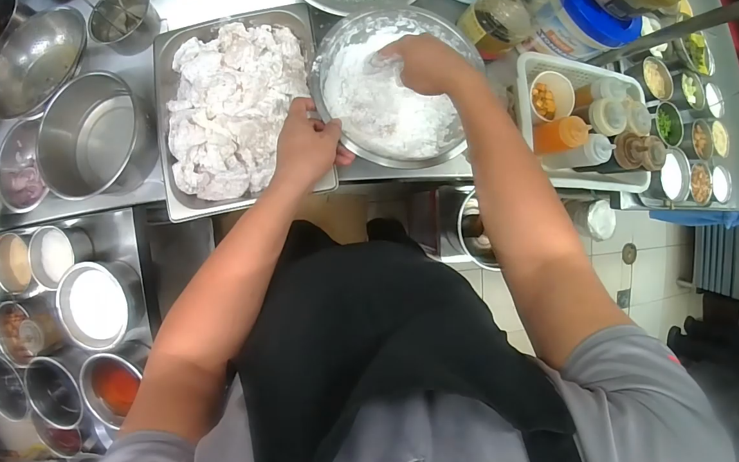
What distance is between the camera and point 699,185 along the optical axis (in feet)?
2.234

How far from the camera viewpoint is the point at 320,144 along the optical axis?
0.478 metres

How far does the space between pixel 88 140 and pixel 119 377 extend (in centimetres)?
44.2

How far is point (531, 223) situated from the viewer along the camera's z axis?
0.395 meters

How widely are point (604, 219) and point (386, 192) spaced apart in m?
0.919

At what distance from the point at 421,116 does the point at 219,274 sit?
40.9 cm

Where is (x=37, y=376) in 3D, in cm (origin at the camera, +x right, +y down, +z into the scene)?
(-72.3, 29.1, 58.6)

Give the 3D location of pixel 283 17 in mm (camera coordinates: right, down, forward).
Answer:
(-145, -372, 600)

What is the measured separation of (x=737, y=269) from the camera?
129.5 cm

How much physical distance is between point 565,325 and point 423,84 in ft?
1.017

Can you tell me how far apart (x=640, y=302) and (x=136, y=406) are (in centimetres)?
225.1

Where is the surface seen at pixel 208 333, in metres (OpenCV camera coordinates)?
(-0.166, 0.103, 0.374)

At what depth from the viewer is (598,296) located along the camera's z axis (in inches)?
12.52

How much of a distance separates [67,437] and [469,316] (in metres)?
1.164

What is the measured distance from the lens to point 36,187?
0.528m

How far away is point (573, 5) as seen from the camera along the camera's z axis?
475 millimetres

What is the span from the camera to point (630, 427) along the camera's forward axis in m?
0.178

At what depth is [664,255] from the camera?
1771 millimetres
